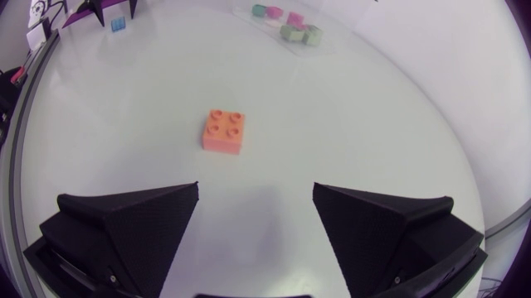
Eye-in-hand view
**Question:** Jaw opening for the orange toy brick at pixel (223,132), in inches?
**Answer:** 1.2 inches

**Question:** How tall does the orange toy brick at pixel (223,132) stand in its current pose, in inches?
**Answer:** 0.9 inches

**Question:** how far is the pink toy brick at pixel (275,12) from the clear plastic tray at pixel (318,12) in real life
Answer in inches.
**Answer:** 3.6 inches

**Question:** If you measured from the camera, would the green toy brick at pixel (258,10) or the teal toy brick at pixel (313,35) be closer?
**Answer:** The teal toy brick

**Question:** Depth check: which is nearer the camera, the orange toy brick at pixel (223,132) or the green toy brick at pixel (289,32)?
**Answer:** The orange toy brick

